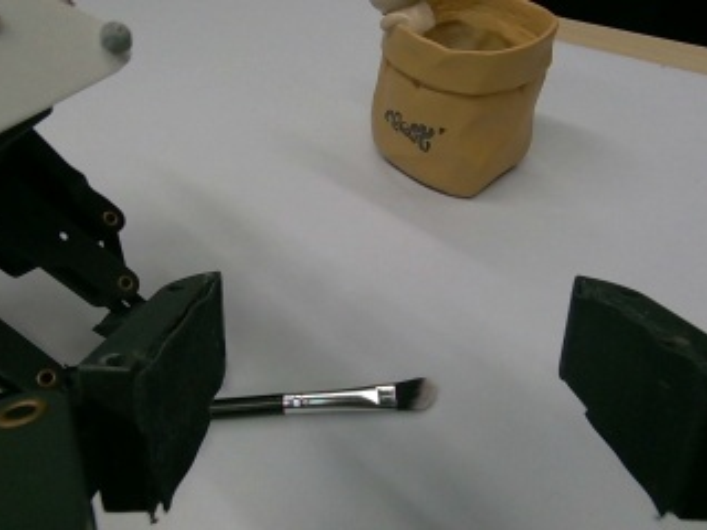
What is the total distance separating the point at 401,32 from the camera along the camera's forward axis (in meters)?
0.212

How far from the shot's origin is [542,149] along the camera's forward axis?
275 mm

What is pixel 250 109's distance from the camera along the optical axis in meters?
0.325

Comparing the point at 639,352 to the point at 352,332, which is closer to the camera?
the point at 639,352

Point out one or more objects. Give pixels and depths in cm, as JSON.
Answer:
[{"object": "brush", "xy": [354, 398], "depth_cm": 17.6}]

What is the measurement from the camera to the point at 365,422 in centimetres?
17.2

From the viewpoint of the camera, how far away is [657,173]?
255 mm

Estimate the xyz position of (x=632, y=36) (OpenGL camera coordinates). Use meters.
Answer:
(0.242, 0.198, -0.416)

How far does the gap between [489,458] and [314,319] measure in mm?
86

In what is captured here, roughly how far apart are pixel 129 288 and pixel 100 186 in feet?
0.487

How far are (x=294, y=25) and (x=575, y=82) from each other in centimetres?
23.9

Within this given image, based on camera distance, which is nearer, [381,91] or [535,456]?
[535,456]

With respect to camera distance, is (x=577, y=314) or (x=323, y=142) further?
(x=323, y=142)

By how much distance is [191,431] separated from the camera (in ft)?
0.258

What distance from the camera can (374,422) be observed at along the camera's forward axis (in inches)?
6.75

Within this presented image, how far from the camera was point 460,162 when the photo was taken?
23.2 centimetres

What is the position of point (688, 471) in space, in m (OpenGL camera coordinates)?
(0.048, -0.030, -0.070)

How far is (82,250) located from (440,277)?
141mm
